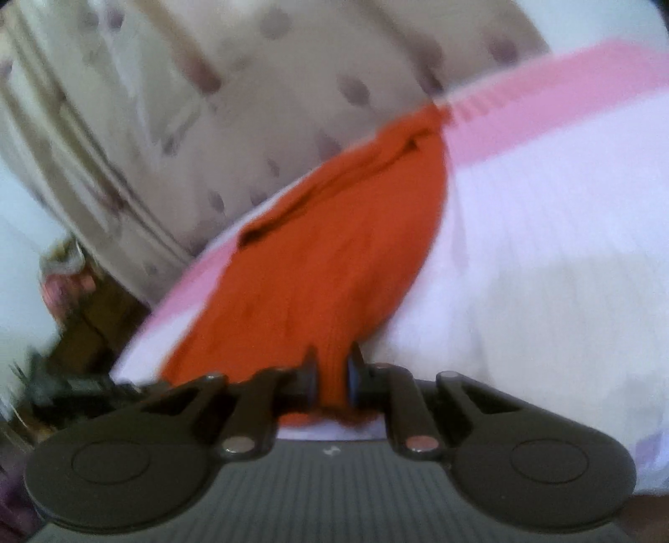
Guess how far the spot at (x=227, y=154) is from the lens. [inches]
29.1 inches
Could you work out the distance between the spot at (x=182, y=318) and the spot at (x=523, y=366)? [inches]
20.9 inches
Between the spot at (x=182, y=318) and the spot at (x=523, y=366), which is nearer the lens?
the spot at (x=523, y=366)
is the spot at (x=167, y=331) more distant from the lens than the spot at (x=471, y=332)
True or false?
true
